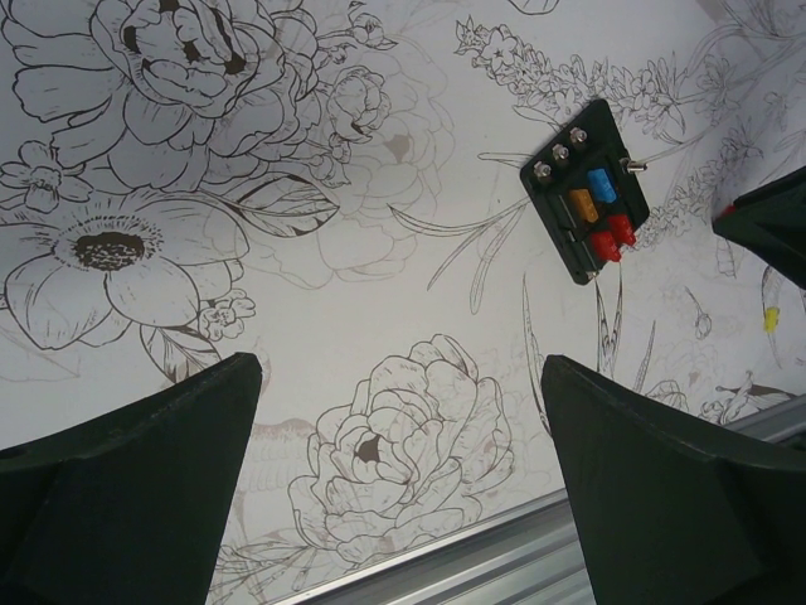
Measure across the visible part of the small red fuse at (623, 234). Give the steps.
Actual span ≈ 1.9 cm
Endpoints: (616, 214), (627, 245)
Span in pixels = √((627 - 616)² + (245 - 214)²) = 33 px
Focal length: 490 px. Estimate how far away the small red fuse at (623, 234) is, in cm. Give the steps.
Distance = focal length × actual span / span in pixels = 490 × 1.9 / 33 = 28.2 cm
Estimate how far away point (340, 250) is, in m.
0.229
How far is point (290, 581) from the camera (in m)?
0.256
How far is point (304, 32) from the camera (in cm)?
20.1
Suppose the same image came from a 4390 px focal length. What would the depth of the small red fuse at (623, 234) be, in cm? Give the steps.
Distance = focal length × actual span / span in pixels = 4390 × 1.9 / 33 = 252.8 cm
